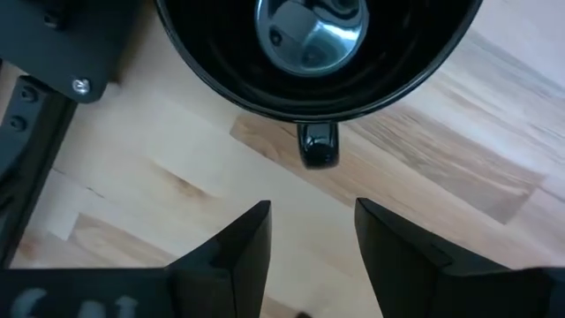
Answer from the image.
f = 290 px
Advance the TCP 6.1 centimetres along its approach direction: would it remain short of the small black mug @ <319, 53>?
(1) No
(2) Yes
-> (2)
how far left right up down to get on the small black mug @ <319, 53>
(1) right: 1.1 centimetres and down: 5.8 centimetres
(2) right: 1.1 centimetres and up: 5.8 centimetres
-> (2)
